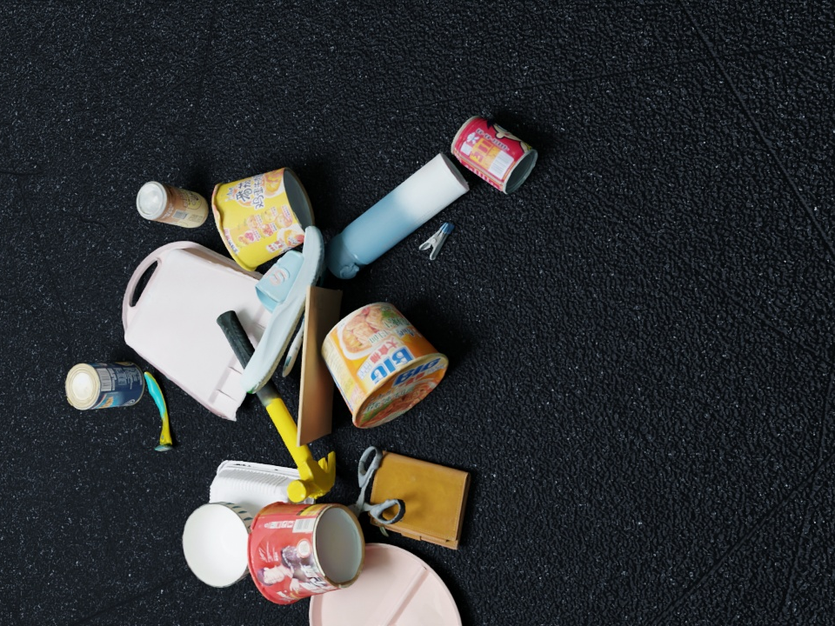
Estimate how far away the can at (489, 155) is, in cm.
103.6
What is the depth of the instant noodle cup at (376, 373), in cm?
106.6
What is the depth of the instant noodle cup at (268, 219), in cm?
116.5
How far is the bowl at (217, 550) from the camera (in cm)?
114.1
